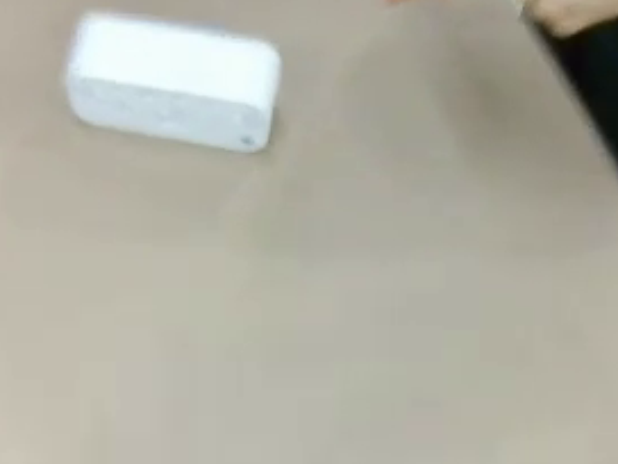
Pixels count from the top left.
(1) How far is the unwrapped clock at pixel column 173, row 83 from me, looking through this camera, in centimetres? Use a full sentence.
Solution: Measured from the camera, the unwrapped clock at pixel column 173, row 83 is 50.0 centimetres away.
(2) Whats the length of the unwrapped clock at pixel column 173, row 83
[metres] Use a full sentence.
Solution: The real-world length of the unwrapped clock at pixel column 173, row 83 comes to approximately 0.137 metres.
